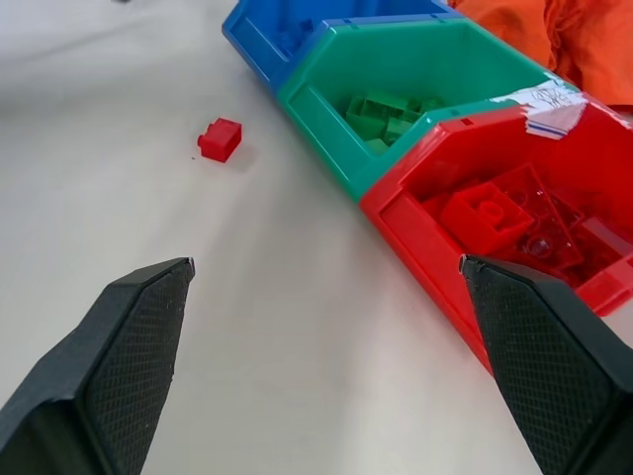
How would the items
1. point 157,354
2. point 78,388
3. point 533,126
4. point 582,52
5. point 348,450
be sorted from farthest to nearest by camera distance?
point 582,52
point 533,126
point 348,450
point 157,354
point 78,388

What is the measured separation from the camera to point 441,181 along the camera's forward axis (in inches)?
9.20

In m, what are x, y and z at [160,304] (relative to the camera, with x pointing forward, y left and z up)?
(0.080, 0.031, -0.014)

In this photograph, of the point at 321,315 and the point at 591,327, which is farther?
the point at 321,315

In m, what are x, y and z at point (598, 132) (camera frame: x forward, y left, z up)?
(0.261, -0.193, 0.070)

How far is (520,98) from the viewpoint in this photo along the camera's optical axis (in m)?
0.246

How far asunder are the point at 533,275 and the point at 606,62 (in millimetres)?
445

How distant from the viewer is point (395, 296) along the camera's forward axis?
0.774 ft

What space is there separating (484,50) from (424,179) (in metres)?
0.161

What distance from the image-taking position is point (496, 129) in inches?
8.90

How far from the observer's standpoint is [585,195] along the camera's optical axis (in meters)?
0.273

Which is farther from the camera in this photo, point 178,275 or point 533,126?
point 533,126

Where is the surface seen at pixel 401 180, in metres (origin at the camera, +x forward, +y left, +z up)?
(0.217, -0.050, 0.031)

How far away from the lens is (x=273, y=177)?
283 millimetres

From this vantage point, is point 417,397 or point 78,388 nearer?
point 78,388

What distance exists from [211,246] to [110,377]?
0.183 meters

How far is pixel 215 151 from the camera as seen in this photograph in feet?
0.912

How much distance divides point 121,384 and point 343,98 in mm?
288

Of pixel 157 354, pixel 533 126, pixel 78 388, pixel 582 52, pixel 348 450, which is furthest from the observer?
pixel 582 52

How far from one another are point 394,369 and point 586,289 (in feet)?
0.317

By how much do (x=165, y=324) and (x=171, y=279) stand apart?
0.010m

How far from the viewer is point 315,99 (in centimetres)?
27.1

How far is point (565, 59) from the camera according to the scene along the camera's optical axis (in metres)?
0.413
